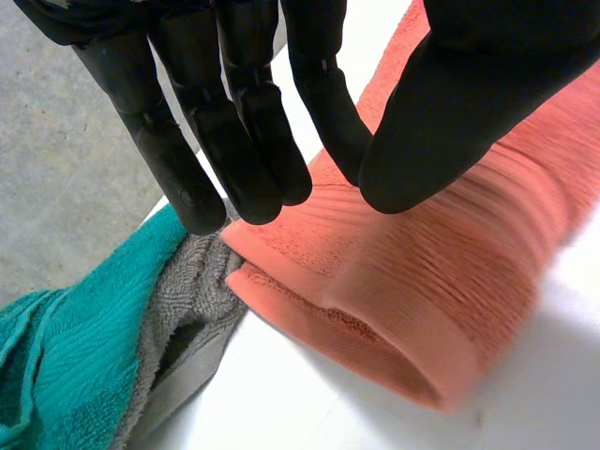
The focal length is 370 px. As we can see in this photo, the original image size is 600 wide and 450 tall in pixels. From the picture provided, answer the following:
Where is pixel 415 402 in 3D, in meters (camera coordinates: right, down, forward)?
(0.042, 0.064, 0.135)

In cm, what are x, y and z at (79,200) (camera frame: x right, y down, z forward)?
(-34.4, -4.4, 56.7)

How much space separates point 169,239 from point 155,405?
9.8 centimetres

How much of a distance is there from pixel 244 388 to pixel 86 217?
0.498 meters

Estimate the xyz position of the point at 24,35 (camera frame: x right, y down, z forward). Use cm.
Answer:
(-37.2, -26.1, 49.3)

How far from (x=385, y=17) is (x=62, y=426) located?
0.436m

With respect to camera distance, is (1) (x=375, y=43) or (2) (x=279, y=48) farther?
(2) (x=279, y=48)

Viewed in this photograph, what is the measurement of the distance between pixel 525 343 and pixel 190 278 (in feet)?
0.562

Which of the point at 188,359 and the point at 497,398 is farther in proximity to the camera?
the point at 188,359

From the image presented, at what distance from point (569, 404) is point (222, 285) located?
0.579 ft

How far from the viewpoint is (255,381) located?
0.650 feet

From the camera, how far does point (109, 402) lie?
175 mm

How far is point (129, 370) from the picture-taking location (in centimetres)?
18.2

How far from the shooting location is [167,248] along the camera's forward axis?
8.60 inches

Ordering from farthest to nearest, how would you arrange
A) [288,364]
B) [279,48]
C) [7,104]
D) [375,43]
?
[279,48] → [7,104] → [375,43] → [288,364]

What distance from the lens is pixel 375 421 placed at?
141 mm

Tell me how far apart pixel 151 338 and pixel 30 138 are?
47.5 cm

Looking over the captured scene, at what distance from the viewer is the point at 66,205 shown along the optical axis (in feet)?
1.840

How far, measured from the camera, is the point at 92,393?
174mm

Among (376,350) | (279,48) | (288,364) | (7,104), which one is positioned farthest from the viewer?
(279,48)

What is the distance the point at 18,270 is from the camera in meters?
0.550

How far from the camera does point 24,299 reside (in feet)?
0.769

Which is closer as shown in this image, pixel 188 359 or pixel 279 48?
pixel 188 359
